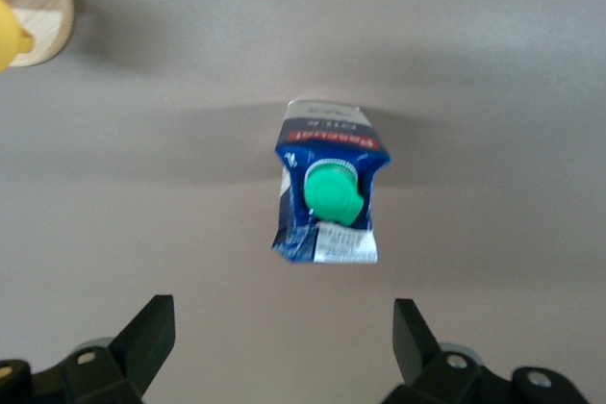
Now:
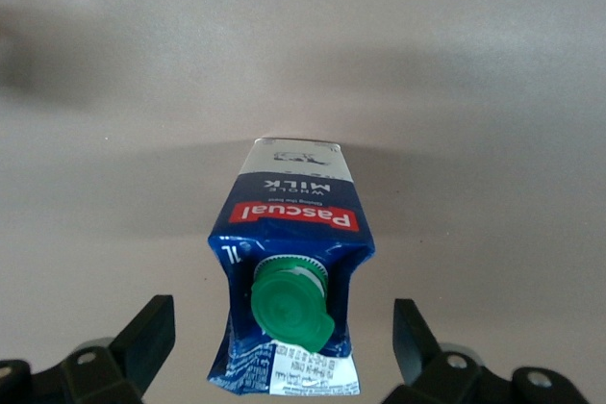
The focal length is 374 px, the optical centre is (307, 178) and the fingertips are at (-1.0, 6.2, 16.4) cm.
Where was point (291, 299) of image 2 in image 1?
[332, 188]
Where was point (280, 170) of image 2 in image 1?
[317, 117]
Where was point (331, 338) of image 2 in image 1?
[359, 215]
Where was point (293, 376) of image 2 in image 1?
[331, 247]
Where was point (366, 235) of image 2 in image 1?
[383, 151]
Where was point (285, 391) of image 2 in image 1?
[325, 258]
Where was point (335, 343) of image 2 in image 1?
[361, 222]
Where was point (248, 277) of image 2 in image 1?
[302, 177]
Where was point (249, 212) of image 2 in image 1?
[301, 135]
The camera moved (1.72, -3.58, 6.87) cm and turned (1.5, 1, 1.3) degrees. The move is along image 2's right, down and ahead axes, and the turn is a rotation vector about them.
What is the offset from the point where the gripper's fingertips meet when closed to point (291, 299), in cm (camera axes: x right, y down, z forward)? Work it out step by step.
Match in image 1: (332, 188)
Lens distortion: small
With the camera's turn undone = (332, 188) rotated by (-1.5, -1, -1.3) degrees = (326, 197)
Shift in y = 197 − 299 = -102 px
Pixels from centre = 197 − 178 = 19 px
Depth = (focal length × move down − pixels from centre × move ahead) ÷ shift = (374 × (-3.58) − 19 × 6.87) ÷ (-102) = (-1338.92 − 130.53) ÷ (-102) = -1469.45 ÷ (-102) = 14.4 cm
Right of the camera = (x − centre x) × depth ÷ focal length = (291 − 307) × 14.4 ÷ 374 = -0.6 cm
Down from the camera = (y − centre y) × depth ÷ focal length = (299 − 178) × 14.4 ÷ 374 = 4.7 cm
Offset = (right, down, depth) − fingertips = (-0.6, 4.7, 14.4) − (-1.0, 6.2, 16.4) = (0.4, -1.5, -2.0) cm
Between the fingers? maybe
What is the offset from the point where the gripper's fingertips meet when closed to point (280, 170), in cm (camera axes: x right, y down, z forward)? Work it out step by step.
Match in image 1: (317, 117)
Lens distortion: small
With the camera's turn undone = (317, 117) rotated by (-1.5, -1, -1.3) degrees = (309, 127)
Shift in y = 127 − 170 = -43 px
Pixels from centre = 127 − 178 = -51 px
Depth = (focal length × move down − pixels from centre × move ahead) ÷ shift = (374 × (-3.58) − (-51) × 6.87) ÷ (-43) = (-1338.92 − (-350.37)) ÷ (-43) = -988.55 ÷ (-43) = 23.0 cm
Right of the camera = (x − centre x) × depth ÷ focal length = (280 − 307) × 23.0 ÷ 374 = -1.7 cm
Down from the camera = (y − centre y) × depth ÷ focal length = (170 − 178) × 23.0 ÷ 374 = -0.5 cm
Offset = (right, down, depth) − fingertips = (-1.7, -0.5, 23.0) − (-1.0, 6.2, 16.4) = (-0.7, -6.7, 6.6) cm
Between the fingers? no
